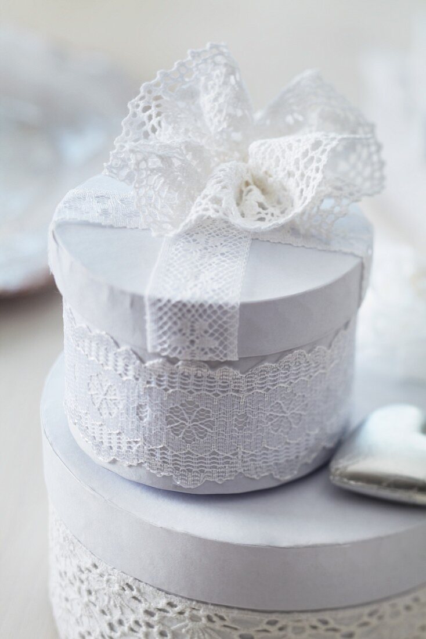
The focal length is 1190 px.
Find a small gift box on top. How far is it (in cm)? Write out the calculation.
Pixel: (216, 281)
Endpoints: (180, 489), (226, 48)
Size in the image = sqrt((226 - 180)^2 + (489 - 48)^2) = 443 px
Actual size ≈ 12.4 cm
Depth = focal length * actual size / size in the image = 1190 * 12.4 / 443 = 33.3 cm
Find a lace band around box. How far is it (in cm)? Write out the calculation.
Pixel: (207, 408)
Endpoints: (66, 401), (347, 416)
Size in the image = sqrt((347 - 66)^2 + (416 - 401)^2) = 281 px
Actual size ≈ 7.8 cm
Depth = focal length * actual size / size in the image = 1190 * 7.8 / 281 = 33.0 cm
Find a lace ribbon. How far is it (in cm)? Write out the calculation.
Pixel: (230, 190)
Endpoints: (145, 302), (327, 85)
Size in the image = sqrt((327 - 145)^2 + (302 - 85)^2) = 283 px
Actual size ≈ 8.1 cm
Depth = focal length * actual size / size in the image = 1190 * 8.1 / 283 = 34.1 cm
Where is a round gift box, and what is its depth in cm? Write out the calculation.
Pixel: (210, 396)
Endpoints: (65, 330), (349, 398)
Size in the image = sqrt((349 - 65)^2 + (398 - 330)^2) = 292 px
Actual size ≈ 8.1 cm
Depth = focal length * actual size / size in the image = 1190 * 8.1 / 292 = 33.0 cm
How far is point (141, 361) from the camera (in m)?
0.320
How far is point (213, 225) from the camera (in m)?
0.336
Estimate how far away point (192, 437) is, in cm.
32.7
